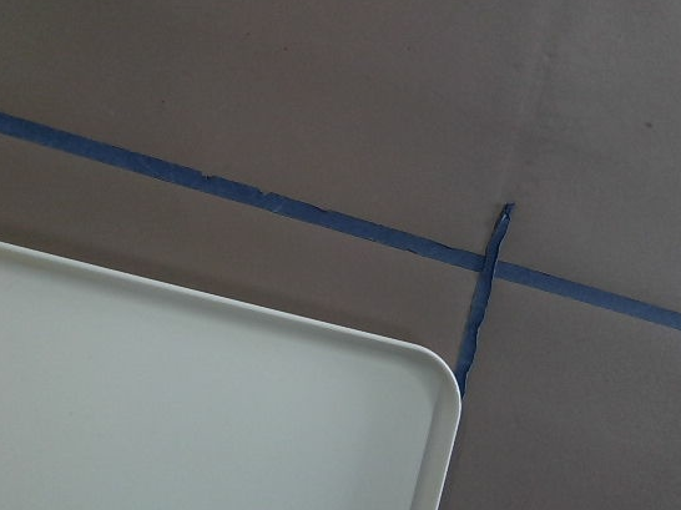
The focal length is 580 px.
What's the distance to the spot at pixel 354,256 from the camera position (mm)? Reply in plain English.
Its depth is about 319 mm.

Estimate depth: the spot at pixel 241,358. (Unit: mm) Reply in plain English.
I'd estimate 304 mm.

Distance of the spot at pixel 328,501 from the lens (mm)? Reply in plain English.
310 mm.

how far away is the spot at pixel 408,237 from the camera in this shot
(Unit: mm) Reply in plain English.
Somewhere near 326 mm.

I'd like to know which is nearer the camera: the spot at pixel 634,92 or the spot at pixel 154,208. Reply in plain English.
The spot at pixel 154,208 is nearer.

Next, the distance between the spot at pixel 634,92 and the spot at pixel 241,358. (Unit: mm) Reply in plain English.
Around 282 mm, point to point.

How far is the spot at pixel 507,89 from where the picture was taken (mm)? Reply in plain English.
The camera is 341 mm from the spot at pixel 507,89.

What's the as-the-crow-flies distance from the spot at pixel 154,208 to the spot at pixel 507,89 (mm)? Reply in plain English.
Around 210 mm.

